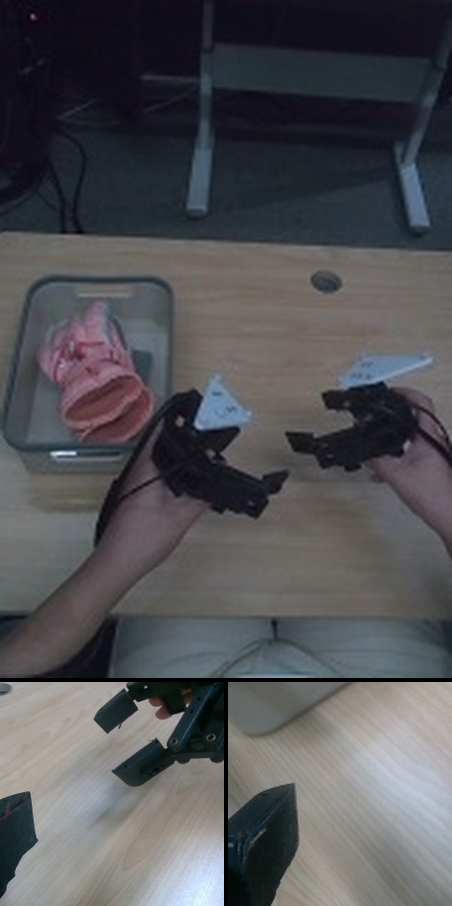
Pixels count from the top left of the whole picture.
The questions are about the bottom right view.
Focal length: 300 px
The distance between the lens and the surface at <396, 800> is 20 cm.
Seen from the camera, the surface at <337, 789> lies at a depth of 22 cm.
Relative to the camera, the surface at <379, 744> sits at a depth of 23 cm.
